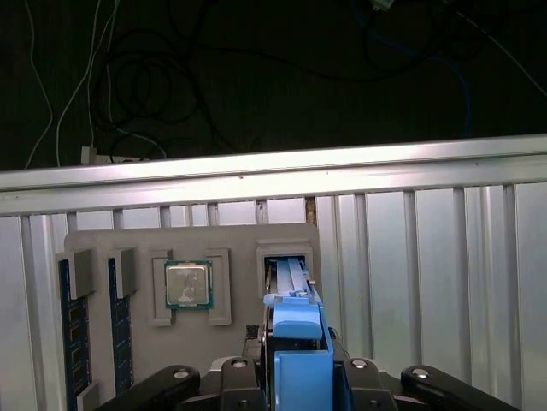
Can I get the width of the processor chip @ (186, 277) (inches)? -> 1.4 in.
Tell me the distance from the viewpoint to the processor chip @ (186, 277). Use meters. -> 0.259 m.
